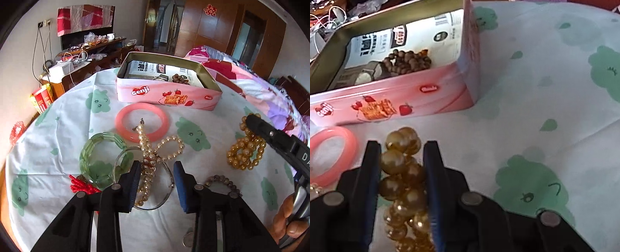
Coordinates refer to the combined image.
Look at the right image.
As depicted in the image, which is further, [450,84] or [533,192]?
[450,84]

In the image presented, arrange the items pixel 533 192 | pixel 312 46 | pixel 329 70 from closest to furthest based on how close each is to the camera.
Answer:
pixel 533 192 → pixel 329 70 → pixel 312 46

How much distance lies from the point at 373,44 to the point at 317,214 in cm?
31.6

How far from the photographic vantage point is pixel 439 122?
0.733 ft

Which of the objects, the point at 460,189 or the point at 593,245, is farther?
the point at 593,245

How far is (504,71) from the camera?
0.237 meters

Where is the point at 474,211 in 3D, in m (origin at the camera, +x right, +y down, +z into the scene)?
(0.004, 0.026, 0.078)

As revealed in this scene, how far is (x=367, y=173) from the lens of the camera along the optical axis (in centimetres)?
8.9

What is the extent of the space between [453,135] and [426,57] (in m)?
0.109

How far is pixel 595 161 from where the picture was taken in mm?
151

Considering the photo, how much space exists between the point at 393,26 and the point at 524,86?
0.691 ft

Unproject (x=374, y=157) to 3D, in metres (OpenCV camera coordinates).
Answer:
(-0.035, 0.013, 0.100)

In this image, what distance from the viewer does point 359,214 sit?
72 millimetres

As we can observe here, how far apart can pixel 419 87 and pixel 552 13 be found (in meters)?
0.174

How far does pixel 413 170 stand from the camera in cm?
11.2

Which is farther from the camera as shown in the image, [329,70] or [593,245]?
[329,70]

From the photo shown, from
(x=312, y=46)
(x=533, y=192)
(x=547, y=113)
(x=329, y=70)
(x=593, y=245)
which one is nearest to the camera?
(x=593, y=245)

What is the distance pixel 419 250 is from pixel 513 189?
7.0cm

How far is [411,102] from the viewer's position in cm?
22.3

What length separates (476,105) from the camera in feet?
0.732

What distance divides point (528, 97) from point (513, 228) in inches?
5.68

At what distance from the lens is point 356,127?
0.249m

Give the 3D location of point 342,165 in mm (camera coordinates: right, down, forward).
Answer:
(-106, 38, 212)
